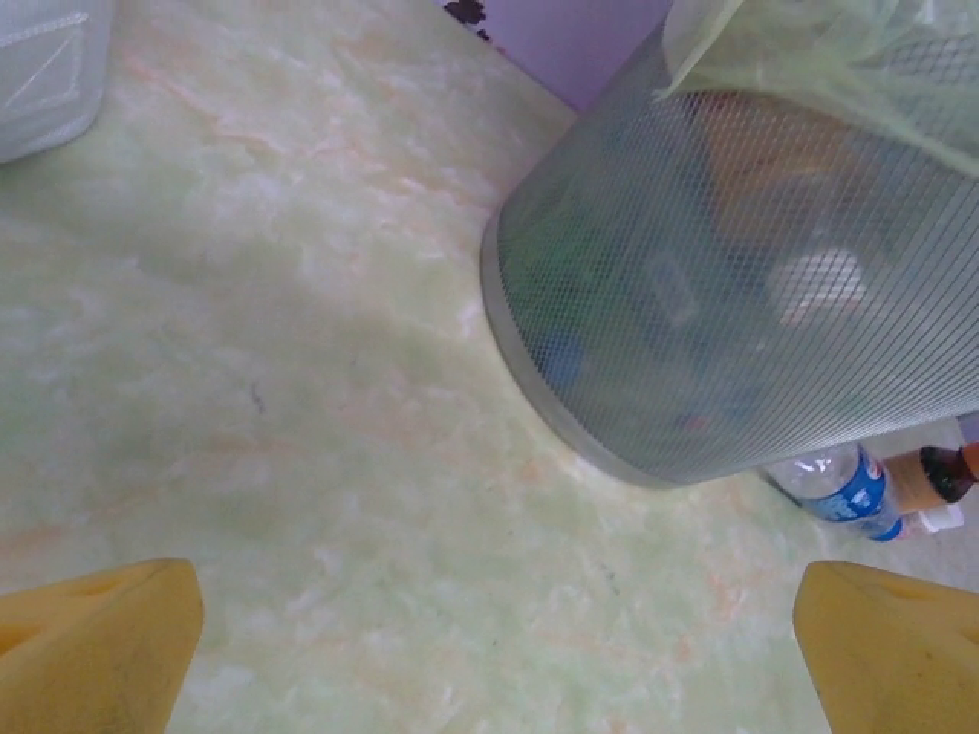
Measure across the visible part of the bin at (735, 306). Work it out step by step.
Physical size ≈ 21.5 cm
Edges: (525, 181), (956, 414)
Size in pixels = √((956 - 525)² + (414 - 181)²) = 490 px
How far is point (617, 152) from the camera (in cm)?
24.5
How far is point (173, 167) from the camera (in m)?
0.25
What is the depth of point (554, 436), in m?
0.31
